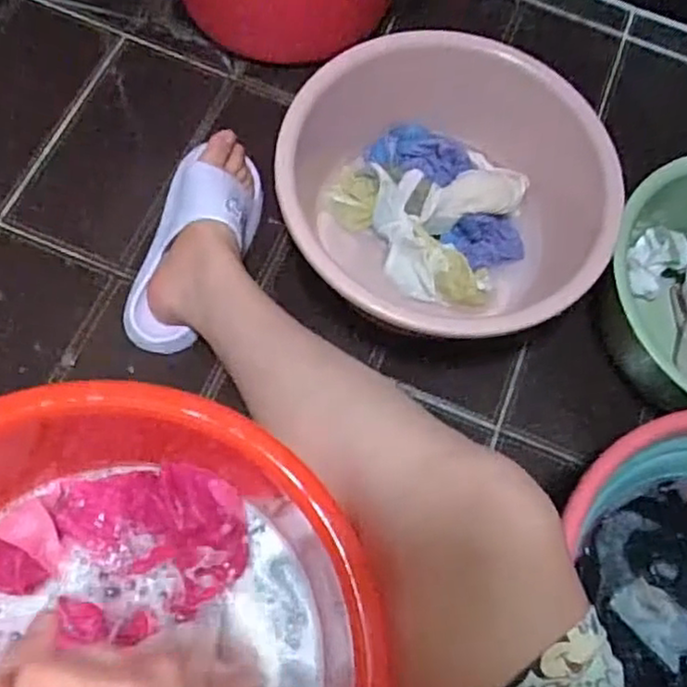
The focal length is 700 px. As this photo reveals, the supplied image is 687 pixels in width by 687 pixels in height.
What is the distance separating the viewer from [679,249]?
0.813m

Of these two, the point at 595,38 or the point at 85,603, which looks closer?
the point at 85,603

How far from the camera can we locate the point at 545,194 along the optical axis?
32.24 inches

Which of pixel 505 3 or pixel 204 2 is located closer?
pixel 204 2

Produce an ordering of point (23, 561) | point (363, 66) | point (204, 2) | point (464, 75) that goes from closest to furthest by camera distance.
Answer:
1. point (23, 561)
2. point (363, 66)
3. point (464, 75)
4. point (204, 2)

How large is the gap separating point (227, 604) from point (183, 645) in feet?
0.135

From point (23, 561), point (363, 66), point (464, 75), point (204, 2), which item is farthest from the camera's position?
point (204, 2)

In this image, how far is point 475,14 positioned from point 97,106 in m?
0.584

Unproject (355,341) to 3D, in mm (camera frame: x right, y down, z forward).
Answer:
(13, -3, 792)

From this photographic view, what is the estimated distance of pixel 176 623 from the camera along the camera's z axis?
0.515 meters

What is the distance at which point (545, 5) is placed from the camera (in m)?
1.022

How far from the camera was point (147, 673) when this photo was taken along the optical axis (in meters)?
0.285

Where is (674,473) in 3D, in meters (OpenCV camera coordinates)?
(0.334, 0.131, 0.703)

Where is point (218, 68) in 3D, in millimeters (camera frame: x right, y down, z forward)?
(-162, -357, 906)

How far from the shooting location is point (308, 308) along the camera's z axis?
31.66 inches

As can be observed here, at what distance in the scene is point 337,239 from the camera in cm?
81.9

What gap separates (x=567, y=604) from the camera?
406mm

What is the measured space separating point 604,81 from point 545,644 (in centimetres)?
86.1

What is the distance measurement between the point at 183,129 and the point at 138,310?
0.275 m

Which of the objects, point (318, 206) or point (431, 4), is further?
point (431, 4)

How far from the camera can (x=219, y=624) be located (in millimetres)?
517

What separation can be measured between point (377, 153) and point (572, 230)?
24.8 centimetres

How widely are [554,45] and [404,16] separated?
235mm
